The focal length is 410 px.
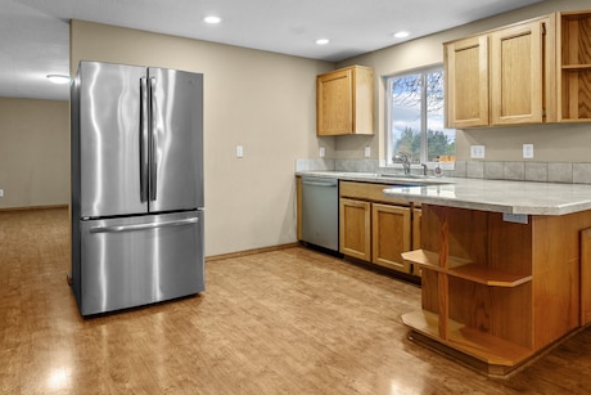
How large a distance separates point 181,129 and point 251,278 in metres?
1.54

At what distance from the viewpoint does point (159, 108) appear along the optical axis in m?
2.96

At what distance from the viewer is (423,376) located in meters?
2.25

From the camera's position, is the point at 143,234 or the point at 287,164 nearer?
the point at 143,234

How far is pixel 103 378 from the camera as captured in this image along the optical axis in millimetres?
2070

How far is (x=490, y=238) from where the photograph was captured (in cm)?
248

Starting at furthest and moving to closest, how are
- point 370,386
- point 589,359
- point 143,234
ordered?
1. point 143,234
2. point 589,359
3. point 370,386

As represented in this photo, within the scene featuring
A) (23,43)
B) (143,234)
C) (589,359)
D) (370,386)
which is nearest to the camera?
(370,386)

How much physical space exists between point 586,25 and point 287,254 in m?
3.31

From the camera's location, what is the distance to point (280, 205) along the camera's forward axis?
4907 mm

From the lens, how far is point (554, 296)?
8.29ft

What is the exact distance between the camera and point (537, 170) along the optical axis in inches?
138

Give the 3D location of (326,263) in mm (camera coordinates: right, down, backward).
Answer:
(309, 674, -4391)

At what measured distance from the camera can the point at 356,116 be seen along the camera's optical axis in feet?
15.3

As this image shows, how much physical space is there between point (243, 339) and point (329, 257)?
7.04ft

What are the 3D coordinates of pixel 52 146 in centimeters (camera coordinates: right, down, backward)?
(-510, -107, -800)

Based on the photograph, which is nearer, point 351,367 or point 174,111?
point 351,367

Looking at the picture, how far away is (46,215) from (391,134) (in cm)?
648

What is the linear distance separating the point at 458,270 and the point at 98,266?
2.31 metres

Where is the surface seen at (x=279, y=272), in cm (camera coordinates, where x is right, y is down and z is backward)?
(-17, 71, -402)

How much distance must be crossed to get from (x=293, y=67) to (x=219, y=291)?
9.36ft

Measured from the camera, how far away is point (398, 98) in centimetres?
472

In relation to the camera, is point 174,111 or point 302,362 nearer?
point 302,362
